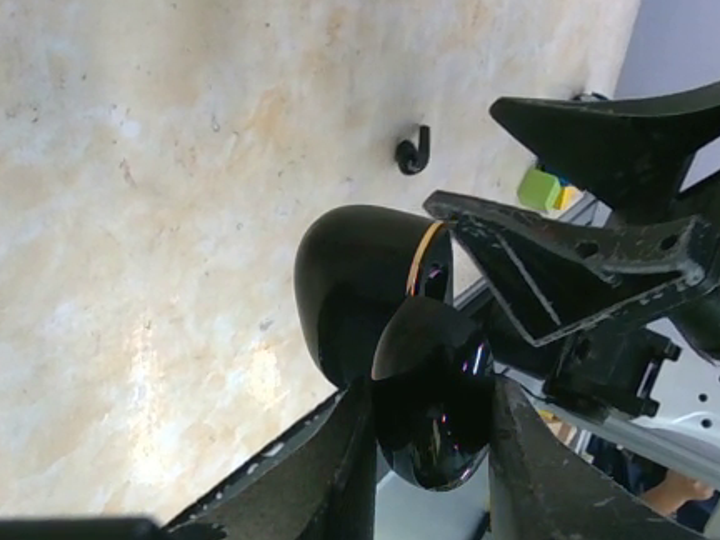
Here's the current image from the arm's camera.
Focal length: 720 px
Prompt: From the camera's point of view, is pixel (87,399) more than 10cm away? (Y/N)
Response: Y

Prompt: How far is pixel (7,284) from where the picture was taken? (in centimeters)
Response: 21.3cm

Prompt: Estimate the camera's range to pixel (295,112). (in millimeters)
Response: 296mm

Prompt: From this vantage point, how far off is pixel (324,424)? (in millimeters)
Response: 118mm

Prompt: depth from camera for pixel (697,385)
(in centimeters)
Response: 51.4cm

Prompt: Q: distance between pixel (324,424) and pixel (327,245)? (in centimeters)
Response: 3.9cm

